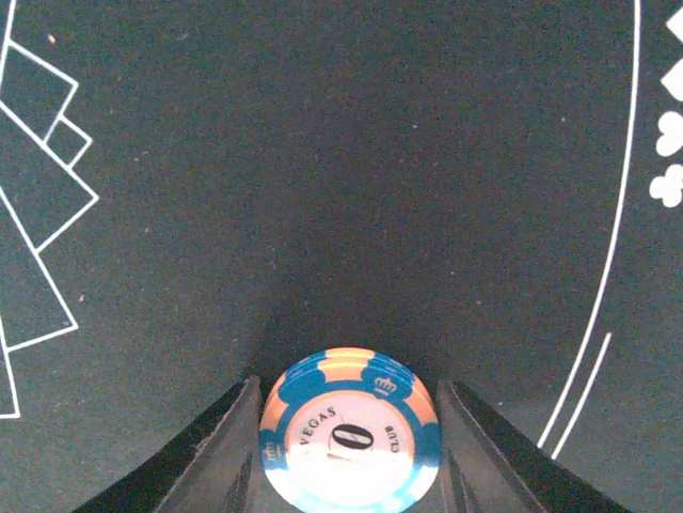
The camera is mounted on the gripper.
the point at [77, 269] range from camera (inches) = 3.4
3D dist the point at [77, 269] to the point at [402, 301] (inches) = 2.7
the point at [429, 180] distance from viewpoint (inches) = 3.4
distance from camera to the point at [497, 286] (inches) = 3.7
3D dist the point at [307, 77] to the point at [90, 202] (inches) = 2.0
